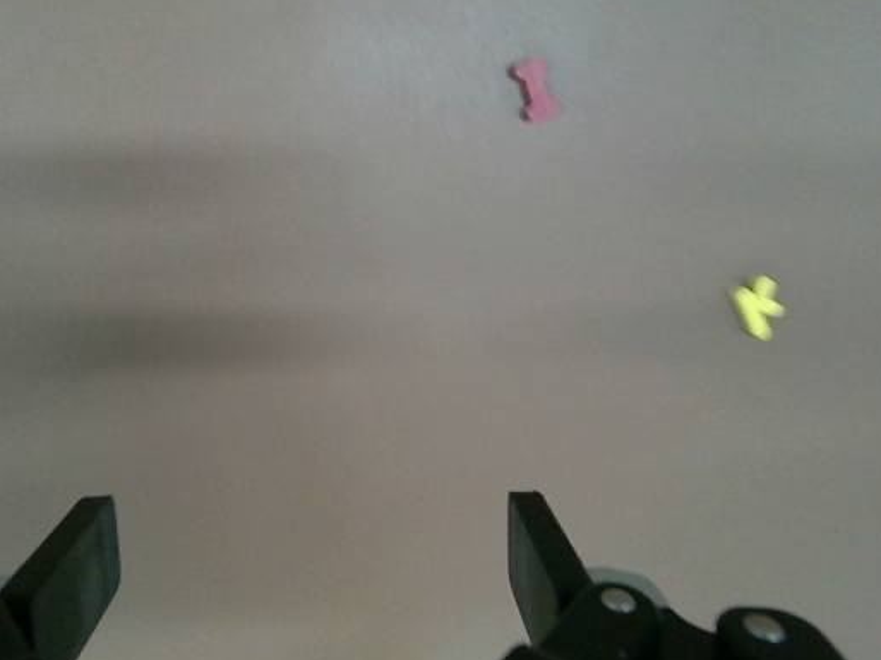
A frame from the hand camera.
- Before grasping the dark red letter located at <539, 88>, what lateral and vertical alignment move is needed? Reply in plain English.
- It needs 10.6 centimetres right and 12.8 centimetres up.
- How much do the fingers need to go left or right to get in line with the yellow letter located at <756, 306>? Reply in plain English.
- My estimate is 24.0 centimetres right.
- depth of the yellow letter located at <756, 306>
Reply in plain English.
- I'd say 37.6 centimetres.
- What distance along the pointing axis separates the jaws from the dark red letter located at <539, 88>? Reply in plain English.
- Approximately 19.3 centimetres.
